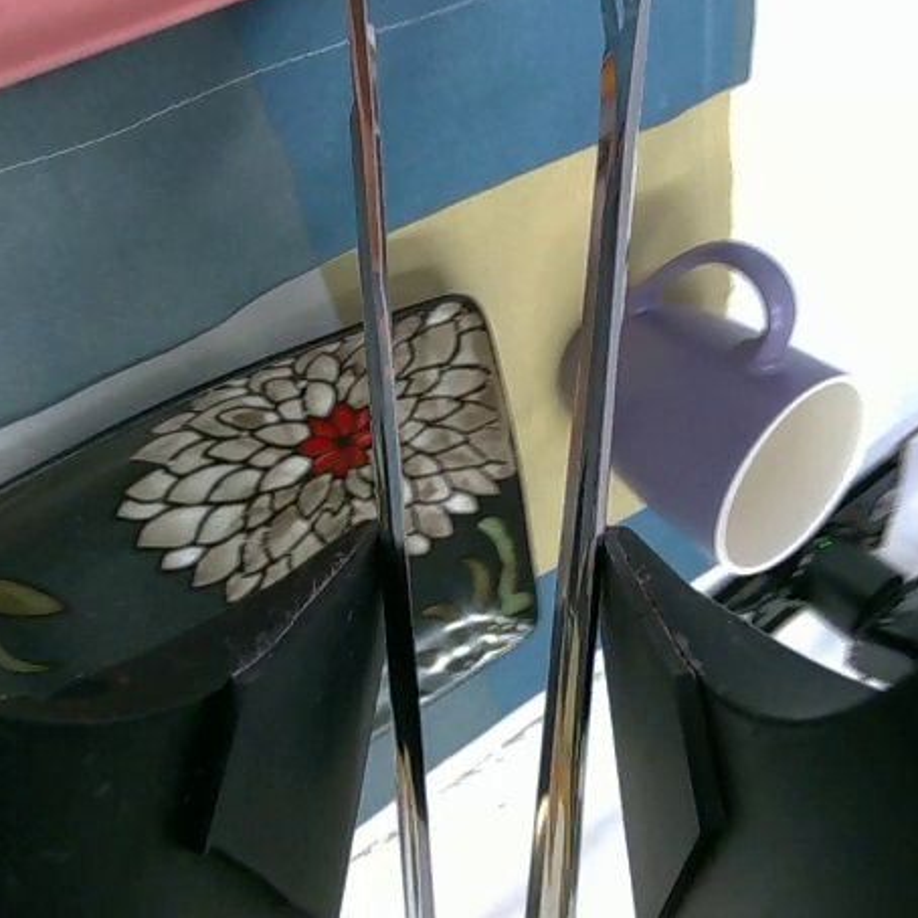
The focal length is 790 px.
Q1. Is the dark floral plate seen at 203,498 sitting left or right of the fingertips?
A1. In the photo, the dark floral plate seen at 203,498 is found to the left of the gripper.

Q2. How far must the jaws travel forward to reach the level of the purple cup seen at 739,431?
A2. The gripper's remaining advance to be level with the purple cup seen at 739,431 is 8.4 centimetres.

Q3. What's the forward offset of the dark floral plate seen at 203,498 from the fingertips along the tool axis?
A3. The forward offset of the dark floral plate seen at 203,498 from the gripper's fingertips along the gripper's axis is 6.5 centimetres.

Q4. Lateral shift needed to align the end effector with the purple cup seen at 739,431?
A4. For the fingers to line up with the purple cup seen at 739,431, the hand should shift 7.4 centimetres right.

